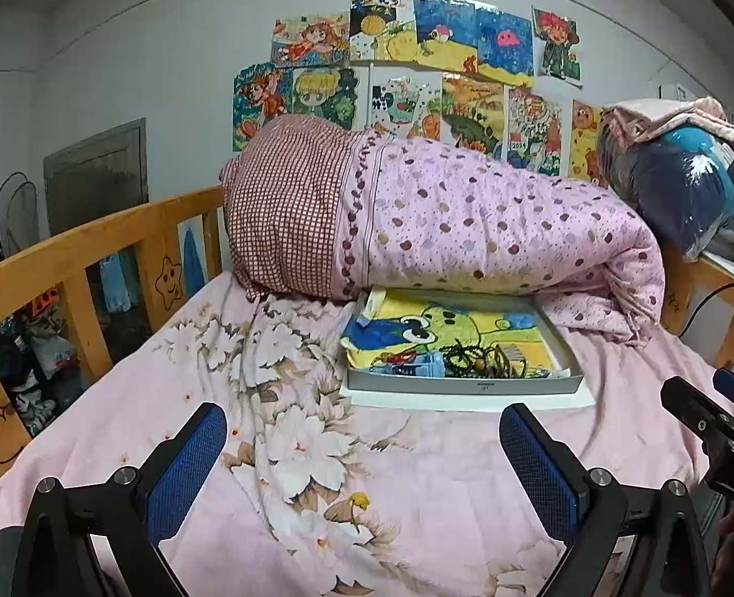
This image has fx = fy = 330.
depth reading for the surface at 142,442 ... 27.0 cm.
depth reading for the surface at 174,381 ... 36.2 cm.
depth reading for the surface at 354,587 ... 17.4 cm.
depth reading for the surface at 357,420 ... 36.0 cm.
depth reading for the surface at 590,225 ... 46.8 cm.
depth reading for the surface at 367,310 ... 57.4 cm.
depth at the surface at 473,170 ... 59.8 cm.
